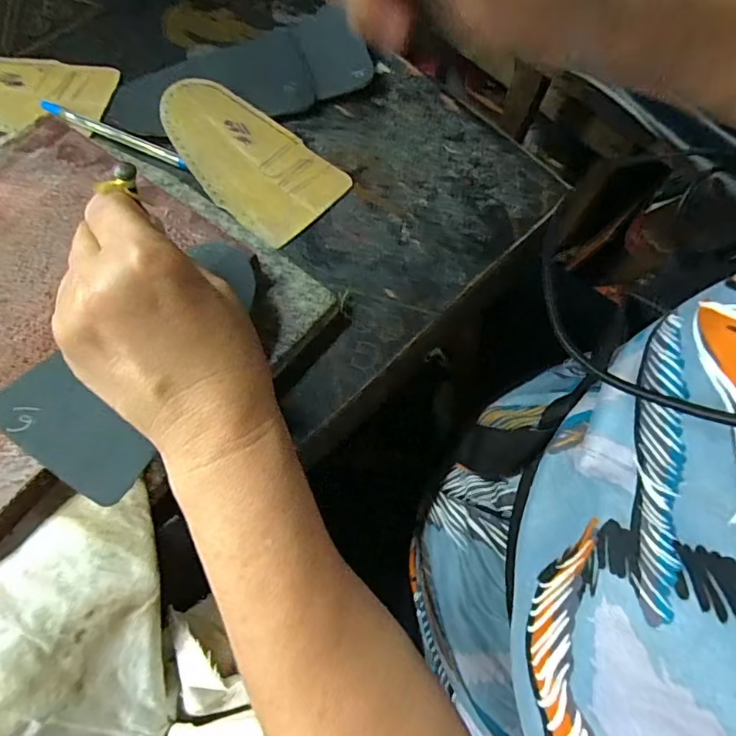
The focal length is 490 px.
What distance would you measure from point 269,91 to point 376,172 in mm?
108

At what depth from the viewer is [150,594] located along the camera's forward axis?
0.826 feet

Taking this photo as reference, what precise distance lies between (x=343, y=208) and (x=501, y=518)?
237mm

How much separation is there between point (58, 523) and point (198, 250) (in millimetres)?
160

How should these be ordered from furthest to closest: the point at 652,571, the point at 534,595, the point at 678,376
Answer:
the point at 678,376 → the point at 534,595 → the point at 652,571

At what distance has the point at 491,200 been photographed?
1.152ft

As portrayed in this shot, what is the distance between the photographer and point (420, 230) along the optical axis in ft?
1.121

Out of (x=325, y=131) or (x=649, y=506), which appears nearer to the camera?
(x=649, y=506)

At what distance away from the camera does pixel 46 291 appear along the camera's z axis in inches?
10.85

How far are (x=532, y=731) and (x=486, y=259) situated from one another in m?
0.259

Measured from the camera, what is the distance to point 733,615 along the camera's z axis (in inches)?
5.95

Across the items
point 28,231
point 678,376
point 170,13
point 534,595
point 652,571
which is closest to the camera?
point 652,571

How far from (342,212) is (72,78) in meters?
0.248

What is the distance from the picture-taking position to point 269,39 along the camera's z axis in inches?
15.93

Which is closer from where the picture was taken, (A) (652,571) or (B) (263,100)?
(A) (652,571)

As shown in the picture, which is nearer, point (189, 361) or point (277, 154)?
point (189, 361)

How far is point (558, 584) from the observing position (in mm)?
198

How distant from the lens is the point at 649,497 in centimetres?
20.9

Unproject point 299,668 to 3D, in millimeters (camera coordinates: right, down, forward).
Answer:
(-26, 116, 190)

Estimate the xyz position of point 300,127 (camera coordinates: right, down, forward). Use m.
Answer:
(-0.051, -0.180, 0.370)

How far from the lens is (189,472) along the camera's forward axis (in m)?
0.198

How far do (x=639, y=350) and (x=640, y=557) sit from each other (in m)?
0.109

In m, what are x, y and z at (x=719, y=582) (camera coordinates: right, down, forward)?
(0.113, 0.069, 0.159)
